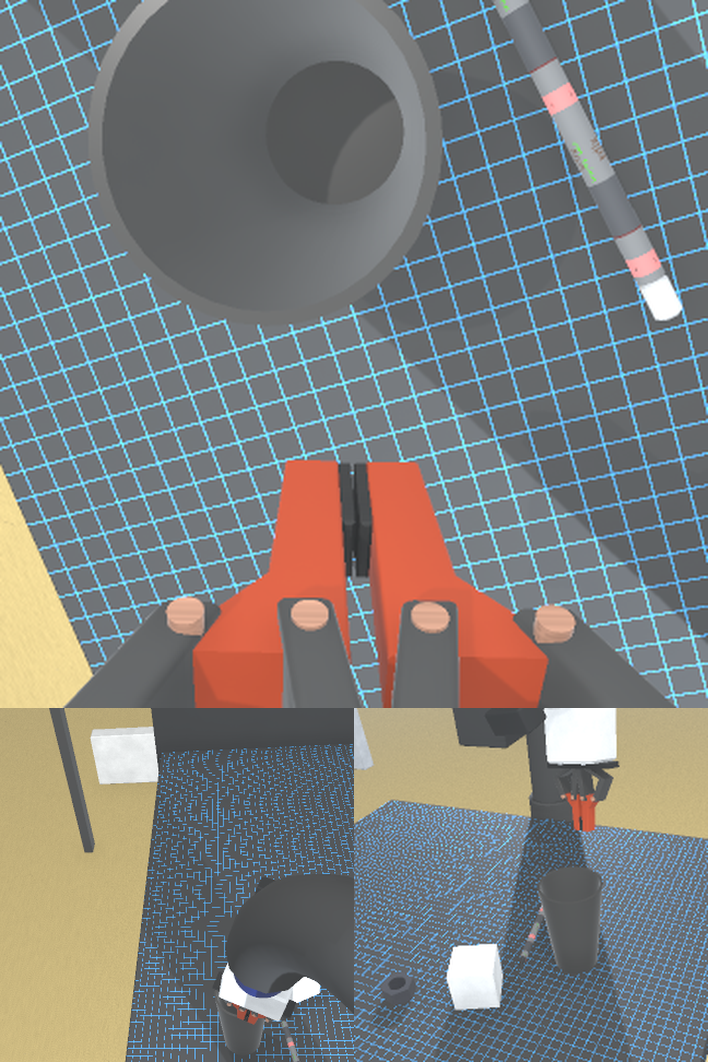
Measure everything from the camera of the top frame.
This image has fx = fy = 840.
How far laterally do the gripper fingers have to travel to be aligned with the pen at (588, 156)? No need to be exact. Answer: 7 centimetres to the right
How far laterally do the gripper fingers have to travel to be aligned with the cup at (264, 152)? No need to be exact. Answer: 2 centimetres to the left
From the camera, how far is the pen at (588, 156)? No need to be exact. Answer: 24 centimetres
